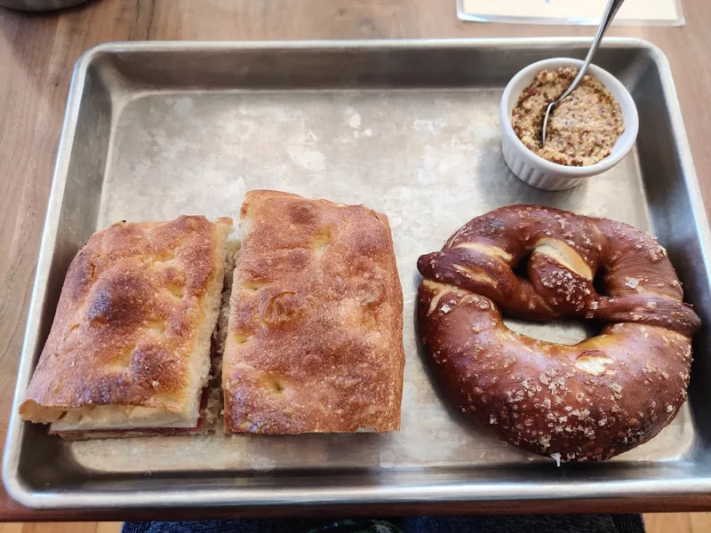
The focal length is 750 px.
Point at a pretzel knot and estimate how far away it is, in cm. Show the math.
Pixel: (546, 373)
Edges: (420, 258), (684, 397)
Apparent size = sqrt((684 - 420)^2 + (397 - 258)^2) = 298 px
Physical size ≈ 14.5 cm
Depth = focal length * physical size / apparent size = 750 * 14.5 / 298 = 36.5 cm
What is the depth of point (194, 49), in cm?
43.6
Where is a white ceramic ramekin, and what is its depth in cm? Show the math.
Pixel: (553, 170)
Edges: (503, 152), (635, 106)
Apparent size = sqrt((635 - 503)^2 + (152 - 106)^2) = 140 px
Physical size ≈ 7.4 cm
Depth = focal length * physical size / apparent size = 750 * 7.4 / 140 = 39.6 cm
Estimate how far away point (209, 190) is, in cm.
42.7
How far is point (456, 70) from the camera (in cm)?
45.0
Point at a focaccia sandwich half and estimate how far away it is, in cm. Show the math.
Pixel: (313, 320)
Edges: (313, 201), (313, 432)
Apparent size = 432 - 201 = 231 px
Physical size ≈ 10.6 cm
Depth = focal length * physical size / apparent size = 750 * 10.6 / 231 = 34.4 cm
